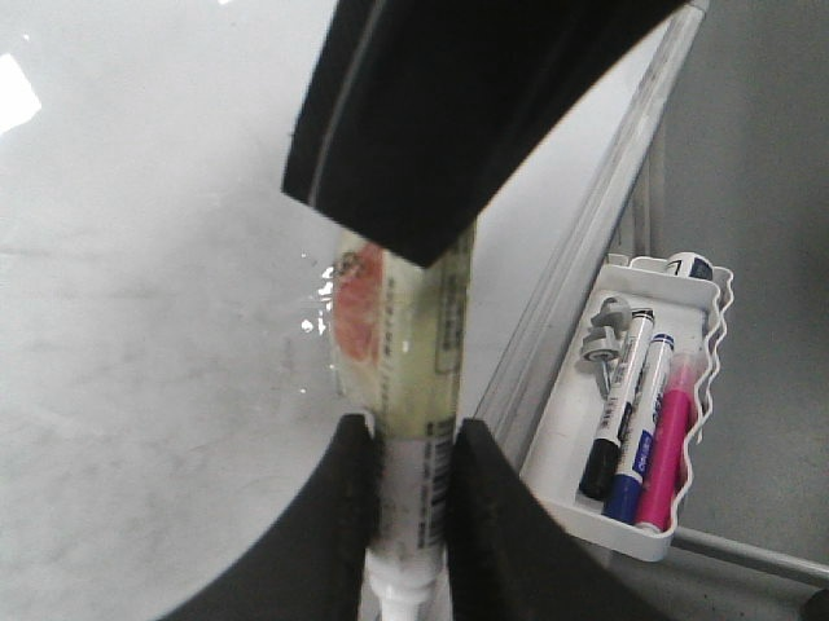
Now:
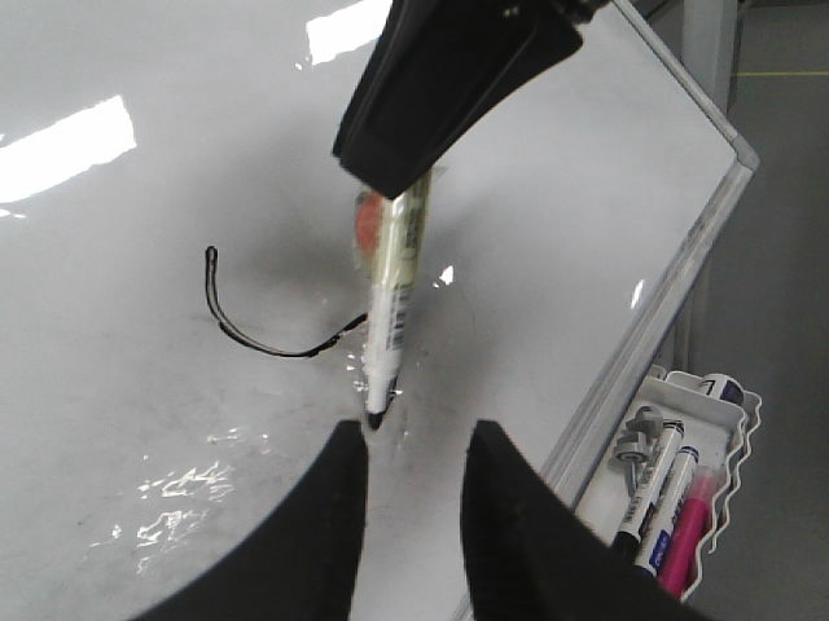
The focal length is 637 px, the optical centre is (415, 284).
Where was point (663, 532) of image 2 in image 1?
[645, 432]
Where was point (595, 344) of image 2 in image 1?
[540, 227]
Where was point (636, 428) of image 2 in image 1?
[602, 323]
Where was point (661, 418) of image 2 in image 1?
[628, 308]
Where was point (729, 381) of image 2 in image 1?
[697, 258]
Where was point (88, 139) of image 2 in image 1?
out of view
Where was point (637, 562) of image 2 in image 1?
[620, 470]
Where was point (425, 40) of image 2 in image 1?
moved
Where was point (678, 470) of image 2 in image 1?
[653, 362]
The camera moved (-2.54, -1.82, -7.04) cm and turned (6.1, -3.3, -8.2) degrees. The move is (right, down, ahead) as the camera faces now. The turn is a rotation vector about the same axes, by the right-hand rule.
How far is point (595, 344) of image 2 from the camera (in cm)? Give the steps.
Same point in image 1: (540, 227)
Lens distortion: small
Without the rotation = (540, 227) rotated by (-6.1, 3.3, 8.2) degrees = (580, 316)
Shift in y = 316 - 344 = -28 px
Pixels from centre = 316 - 284 = 32 px
Depth = (focal length · move down - pixels from centre · move ahead) / shift = (637 · (-1.82) - 32 · (-7.04)) / (-28) = (-1159.34 - (-225.28)) / (-28) = -934.06 / (-28) = 33.4 cm
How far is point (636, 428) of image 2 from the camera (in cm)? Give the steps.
Same point in image 1: (602, 323)
Lens distortion: small
Without the rotation = (602, 323) rotated by (-6.1, 3.3, 8.2) degrees = (633, 423)
Shift in y = 423 - 428 = -5 px, too small to triangulate
Depth ≈ 49.1 cm
